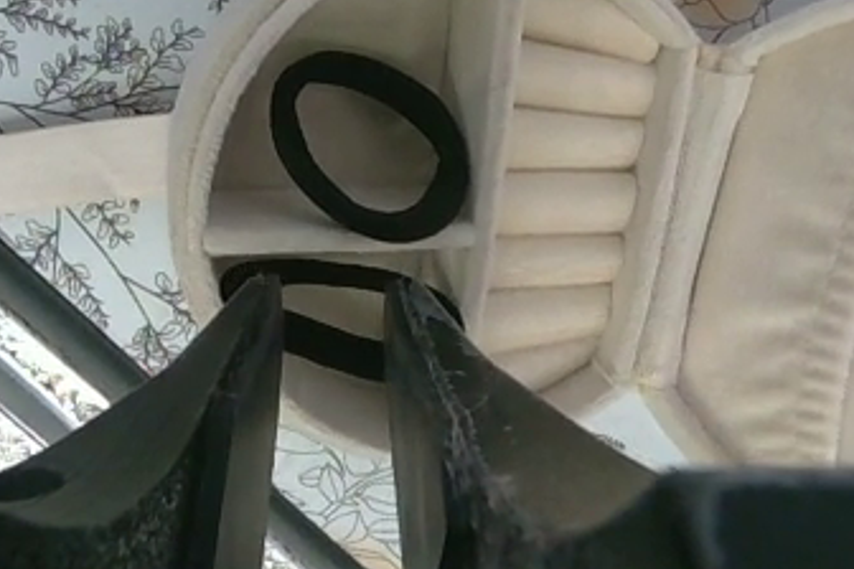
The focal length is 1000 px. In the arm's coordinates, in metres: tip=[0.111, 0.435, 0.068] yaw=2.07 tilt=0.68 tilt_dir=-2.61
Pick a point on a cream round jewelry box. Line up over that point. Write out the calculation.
Cream round jewelry box: at (842, 234)
Where the gripper would land: (338, 264)
Offset right in the image ~ 0.086 m
Offset up in the image ~ 0.005 m
Image right, in the arm's axes = (cos(yaw), sin(yaw)) = (cos(2.07), sin(2.07)) = (-0.479, 0.878)
Image up, in the arm's axes = (-sin(yaw), cos(yaw)) = (-0.878, -0.479)
Move = offset right * image right + offset up * image up = 0.086 * (-0.479, 0.878) + 0.005 * (-0.878, -0.479) = (-0.046, 0.073) m
Goal = tip + move = (0.111, 0.435) + (-0.046, 0.073) = (0.065, 0.508) m
Distance to move = sqrt((-0.046)**2 + 0.073**2) = 0.086 m
Lined up before moving (within 0.02 m)? 0.086 >= 0.02, so no
